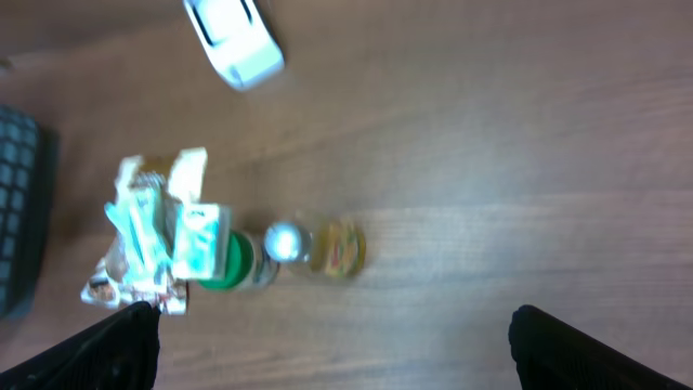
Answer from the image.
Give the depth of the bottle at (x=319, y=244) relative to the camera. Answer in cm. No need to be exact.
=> 30 centimeters
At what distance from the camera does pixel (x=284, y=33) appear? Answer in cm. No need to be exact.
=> 52 centimeters
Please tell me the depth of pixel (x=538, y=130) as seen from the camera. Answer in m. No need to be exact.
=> 0.38 meters
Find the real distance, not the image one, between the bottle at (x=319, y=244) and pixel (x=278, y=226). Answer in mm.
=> 43 millimeters
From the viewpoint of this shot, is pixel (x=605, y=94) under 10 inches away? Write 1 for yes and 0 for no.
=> 0
